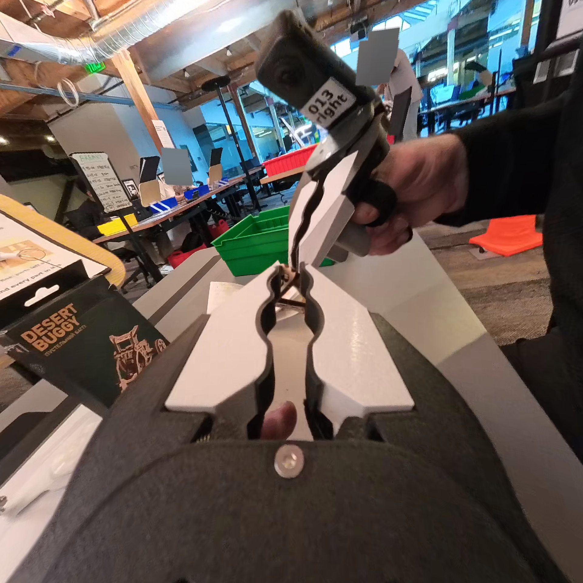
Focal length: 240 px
Of point 57,359 and point 578,543, the one in front from the camera's view is point 578,543.
Of point 437,151 and point 161,7, the camera is farther from point 161,7.
Out of point 510,430 and point 502,59, the one further from the camera is point 502,59.
Point 532,504 appears at a camera distance of 6.2 in.
